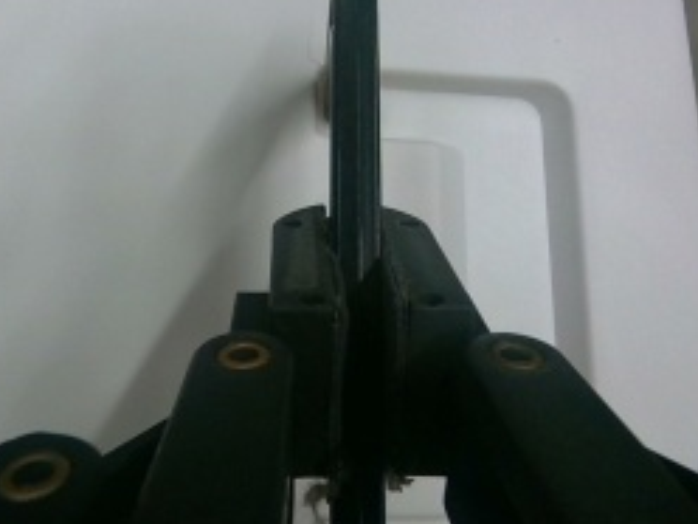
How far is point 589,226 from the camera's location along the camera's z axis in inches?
6.42

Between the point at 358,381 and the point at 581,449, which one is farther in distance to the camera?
the point at 358,381

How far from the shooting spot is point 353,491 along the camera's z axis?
84 mm

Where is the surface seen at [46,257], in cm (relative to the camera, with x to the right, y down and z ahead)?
(-6.5, -0.1, 12.6)

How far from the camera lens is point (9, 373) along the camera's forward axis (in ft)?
0.40

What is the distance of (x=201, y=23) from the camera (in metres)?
0.15

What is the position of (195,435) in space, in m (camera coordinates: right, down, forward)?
(-0.015, 0.017, 0.060)

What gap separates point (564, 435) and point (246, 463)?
31 mm

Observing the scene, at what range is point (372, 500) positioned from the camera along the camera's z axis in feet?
0.27

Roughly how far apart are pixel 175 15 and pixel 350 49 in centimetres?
7.4

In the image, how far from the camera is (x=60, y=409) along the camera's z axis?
0.407ft

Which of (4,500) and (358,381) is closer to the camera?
(4,500)

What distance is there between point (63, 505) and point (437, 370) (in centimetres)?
4.6

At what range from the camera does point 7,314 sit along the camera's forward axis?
0.12 meters

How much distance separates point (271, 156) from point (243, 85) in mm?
19

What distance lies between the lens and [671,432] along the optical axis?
16.2 cm

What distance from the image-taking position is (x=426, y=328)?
0.08 meters

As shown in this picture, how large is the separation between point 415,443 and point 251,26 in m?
0.11

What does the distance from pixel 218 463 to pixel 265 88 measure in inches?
4.41

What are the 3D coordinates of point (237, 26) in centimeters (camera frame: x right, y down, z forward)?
(-2.8, -5.9, 15.0)
